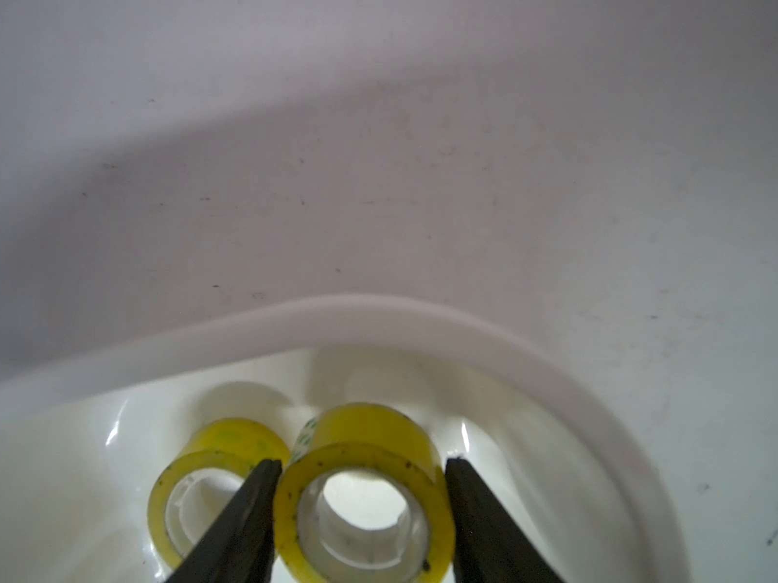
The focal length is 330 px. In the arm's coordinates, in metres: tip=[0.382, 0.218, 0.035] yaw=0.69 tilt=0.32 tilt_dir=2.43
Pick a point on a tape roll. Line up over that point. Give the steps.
Tape roll: pixel (231, 444)
Spot straight below the gripper: (363, 429)
Gap right in the image ≈ -0.043 m
Gap up in the image ≈ 0.002 m
Image right, in the arm's axes = (cos(yaw), sin(yaw)) = (cos(0.69), sin(0.69)) = (0.771, 0.637)
Image up, in the arm's axes = (-sin(yaw), cos(yaw)) = (-0.637, 0.771)
Move = gap right × image right + gap up × image up = -0.043 × (0.771, 0.637) + 0.002 × (-0.637, 0.771) = (-0.034, -0.026) m
New position = tip + move = (0.382, 0.218) + (-0.034, -0.026) = (0.348, 0.192) m
Distance to move = √((-0.034)² + (-0.026)²) = 0.043 m
Lined up before the move (within 0.02 m)? 0.043 ≥ 0.02, so no
